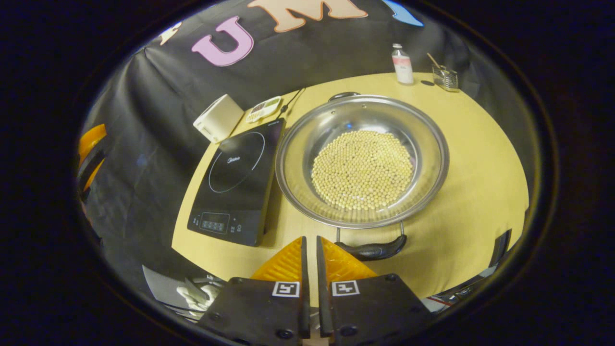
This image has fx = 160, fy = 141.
The real-world distance between the surface at column 197, row 215 and the surface at column 281, row 201 is approximately 23.2 centimeters.
The real-world distance between the surface at column 439, row 182 and the surface at column 262, row 77 is approximately 71.5 centimeters.
The real-world distance between the surface at column 340, row 261 and the surface at column 185, row 148 is approximately 100.1 centimeters.
From the look of it, the surface at column 185, row 148 is 69.6 centimeters from the camera.
Along the camera's viewing axis, the surface at column 197, row 215 is 30.5 centimeters out.
